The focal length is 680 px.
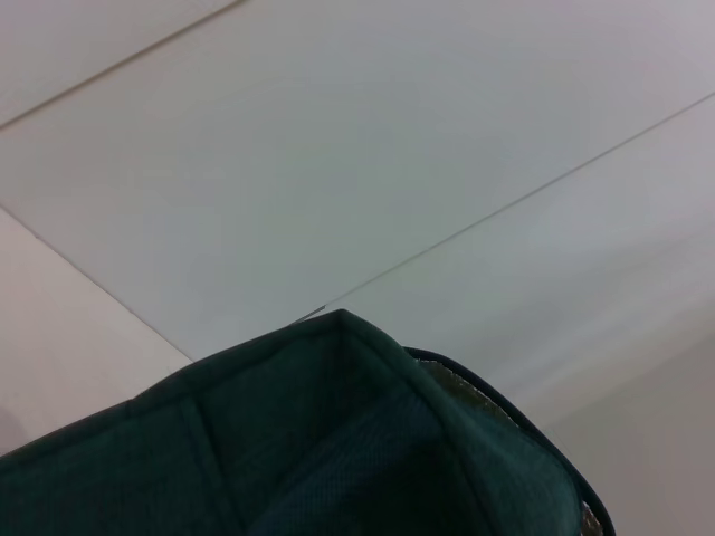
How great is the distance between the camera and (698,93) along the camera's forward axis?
2.256 feet

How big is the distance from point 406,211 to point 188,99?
0.267 m

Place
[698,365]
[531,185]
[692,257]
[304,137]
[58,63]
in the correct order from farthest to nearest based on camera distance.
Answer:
1. [698,365]
2. [692,257]
3. [531,185]
4. [304,137]
5. [58,63]

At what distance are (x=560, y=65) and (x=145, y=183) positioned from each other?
346 mm

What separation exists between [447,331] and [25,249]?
0.598 meters

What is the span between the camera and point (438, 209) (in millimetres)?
670

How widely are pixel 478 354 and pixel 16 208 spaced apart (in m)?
0.751

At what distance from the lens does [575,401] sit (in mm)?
1562

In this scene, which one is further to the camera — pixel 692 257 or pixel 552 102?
pixel 692 257

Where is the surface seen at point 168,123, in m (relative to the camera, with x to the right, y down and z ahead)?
(-0.120, -0.097, 0.451)

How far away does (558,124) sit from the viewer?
635 mm

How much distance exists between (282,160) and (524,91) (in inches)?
8.49

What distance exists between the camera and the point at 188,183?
503mm

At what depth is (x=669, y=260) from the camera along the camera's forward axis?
3.449 feet

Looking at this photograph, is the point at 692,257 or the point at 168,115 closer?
the point at 168,115

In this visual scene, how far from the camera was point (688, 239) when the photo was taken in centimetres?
100.5

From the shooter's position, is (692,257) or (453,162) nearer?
(453,162)

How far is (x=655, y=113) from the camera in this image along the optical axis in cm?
68.8

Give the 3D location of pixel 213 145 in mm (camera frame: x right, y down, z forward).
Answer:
(-96, -89, 482)

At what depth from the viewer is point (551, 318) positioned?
1.054 metres

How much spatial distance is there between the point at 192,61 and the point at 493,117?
0.276 meters

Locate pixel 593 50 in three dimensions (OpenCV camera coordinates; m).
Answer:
(0.202, -0.183, 0.570)

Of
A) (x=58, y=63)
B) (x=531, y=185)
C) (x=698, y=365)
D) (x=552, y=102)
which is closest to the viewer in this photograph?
(x=58, y=63)
